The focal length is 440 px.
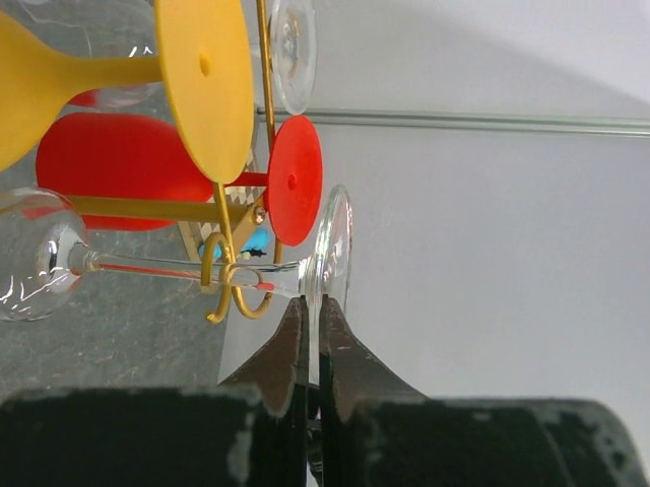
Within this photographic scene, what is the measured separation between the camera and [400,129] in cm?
99.3

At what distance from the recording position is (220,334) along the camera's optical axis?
3.081 feet

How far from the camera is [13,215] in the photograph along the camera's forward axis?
0.17m

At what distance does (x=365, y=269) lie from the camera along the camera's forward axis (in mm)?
972

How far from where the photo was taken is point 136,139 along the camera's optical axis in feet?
0.91

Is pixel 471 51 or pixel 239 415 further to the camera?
pixel 471 51

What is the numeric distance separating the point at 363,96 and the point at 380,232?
0.964 ft

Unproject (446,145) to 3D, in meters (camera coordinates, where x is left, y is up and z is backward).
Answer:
(-0.266, 0.215, -0.968)

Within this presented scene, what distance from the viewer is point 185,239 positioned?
0.76 metres

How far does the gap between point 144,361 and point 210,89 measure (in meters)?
0.65

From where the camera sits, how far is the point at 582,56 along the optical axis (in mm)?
706

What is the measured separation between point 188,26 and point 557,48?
0.75m

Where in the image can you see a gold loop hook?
[237, 296]

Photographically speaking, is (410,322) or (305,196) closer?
(305,196)

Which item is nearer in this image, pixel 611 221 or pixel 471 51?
pixel 471 51

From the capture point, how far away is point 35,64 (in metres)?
0.14

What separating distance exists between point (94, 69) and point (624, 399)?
1019mm

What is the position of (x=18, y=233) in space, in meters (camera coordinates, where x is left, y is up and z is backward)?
(0.122, 0.004, -0.173)
